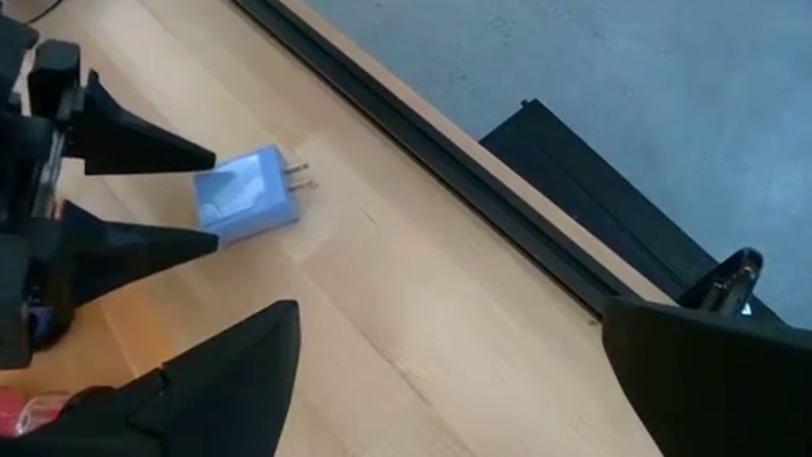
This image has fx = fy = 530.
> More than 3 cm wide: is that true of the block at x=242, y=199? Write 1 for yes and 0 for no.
1
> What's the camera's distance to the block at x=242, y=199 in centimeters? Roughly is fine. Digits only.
32
